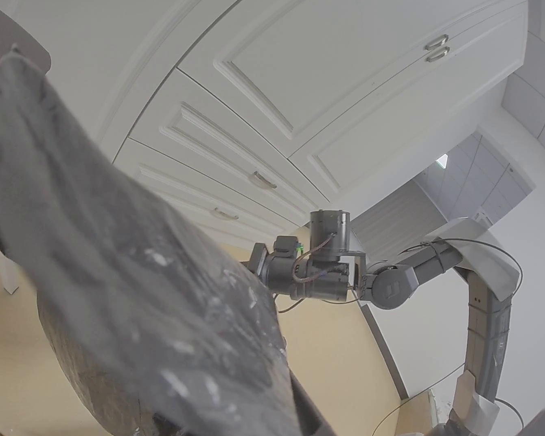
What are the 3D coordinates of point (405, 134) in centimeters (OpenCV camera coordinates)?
(52.2, -33.9, 74.2)

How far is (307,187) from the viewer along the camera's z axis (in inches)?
31.42

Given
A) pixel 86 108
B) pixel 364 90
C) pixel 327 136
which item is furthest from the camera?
pixel 327 136

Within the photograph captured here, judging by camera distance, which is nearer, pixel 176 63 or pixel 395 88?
pixel 176 63

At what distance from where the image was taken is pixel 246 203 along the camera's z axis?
739 mm

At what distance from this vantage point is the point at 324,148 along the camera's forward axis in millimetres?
666

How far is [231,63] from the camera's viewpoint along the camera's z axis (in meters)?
0.38

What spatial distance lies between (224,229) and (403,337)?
7.005ft

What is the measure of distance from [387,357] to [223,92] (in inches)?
98.13

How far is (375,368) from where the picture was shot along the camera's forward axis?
4.683 feet

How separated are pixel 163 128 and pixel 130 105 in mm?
89

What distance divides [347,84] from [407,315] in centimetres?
222.2

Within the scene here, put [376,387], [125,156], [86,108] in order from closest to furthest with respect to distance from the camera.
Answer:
[86,108] < [125,156] < [376,387]

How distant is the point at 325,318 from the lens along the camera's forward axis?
1266 millimetres

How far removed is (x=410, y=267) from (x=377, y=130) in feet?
1.98

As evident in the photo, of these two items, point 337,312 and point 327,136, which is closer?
point 327,136

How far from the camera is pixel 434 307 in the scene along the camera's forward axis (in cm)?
171.4

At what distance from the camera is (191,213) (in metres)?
0.67

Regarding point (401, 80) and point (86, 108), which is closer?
point (86, 108)

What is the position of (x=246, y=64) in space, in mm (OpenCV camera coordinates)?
(-48, -320, 390)

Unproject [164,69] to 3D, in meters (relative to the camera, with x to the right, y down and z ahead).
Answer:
(-0.197, -0.290, 0.332)

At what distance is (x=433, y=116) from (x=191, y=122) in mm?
893

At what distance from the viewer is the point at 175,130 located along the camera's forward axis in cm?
44.1
